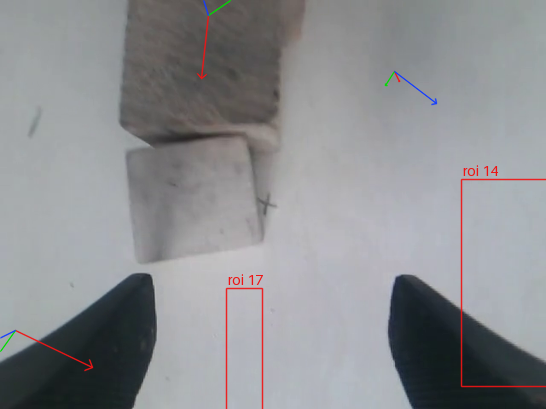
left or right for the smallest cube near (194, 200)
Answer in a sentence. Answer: To line up with the smallest cube near (194, 200), the gripper must shift left.
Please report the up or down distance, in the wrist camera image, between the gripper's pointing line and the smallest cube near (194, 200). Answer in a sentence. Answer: In the wrist view, the vertical jog that puts the tool tip in line with the smallest cube near (194, 200) is 0.02 m up.
